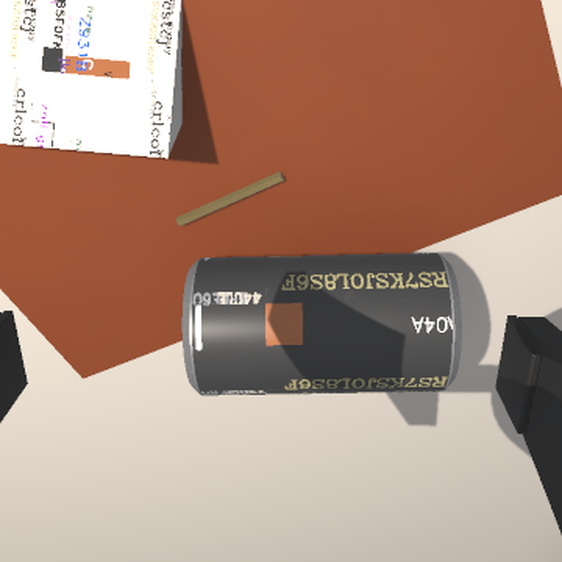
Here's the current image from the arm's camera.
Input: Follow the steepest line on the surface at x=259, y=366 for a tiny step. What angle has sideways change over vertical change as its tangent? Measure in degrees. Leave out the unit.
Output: 85
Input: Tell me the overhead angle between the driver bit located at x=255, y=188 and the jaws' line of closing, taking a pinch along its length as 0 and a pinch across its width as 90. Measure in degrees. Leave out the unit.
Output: 26
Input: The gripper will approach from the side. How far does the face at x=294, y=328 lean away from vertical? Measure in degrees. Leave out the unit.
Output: 54
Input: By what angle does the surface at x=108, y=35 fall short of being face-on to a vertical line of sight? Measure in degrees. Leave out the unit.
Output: 36
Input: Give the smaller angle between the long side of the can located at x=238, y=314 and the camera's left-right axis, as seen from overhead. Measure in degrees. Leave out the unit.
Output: 2
